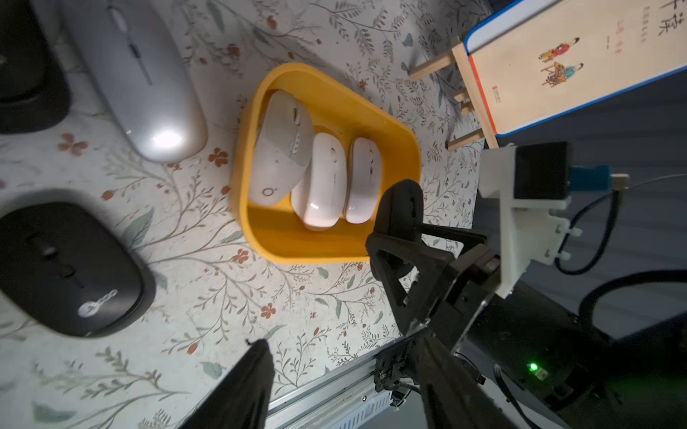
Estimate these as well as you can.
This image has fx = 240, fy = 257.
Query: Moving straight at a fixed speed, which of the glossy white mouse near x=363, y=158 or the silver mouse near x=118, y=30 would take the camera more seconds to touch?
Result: The glossy white mouse
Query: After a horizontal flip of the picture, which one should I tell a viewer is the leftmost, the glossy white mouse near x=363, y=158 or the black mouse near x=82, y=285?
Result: The glossy white mouse
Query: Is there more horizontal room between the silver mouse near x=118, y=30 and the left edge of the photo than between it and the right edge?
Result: No
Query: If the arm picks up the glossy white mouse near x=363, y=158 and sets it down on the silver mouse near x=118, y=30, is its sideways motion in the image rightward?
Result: No
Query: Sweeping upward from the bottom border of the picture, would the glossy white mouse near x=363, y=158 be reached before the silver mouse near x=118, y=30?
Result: Yes
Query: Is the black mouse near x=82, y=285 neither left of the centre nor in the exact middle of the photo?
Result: No
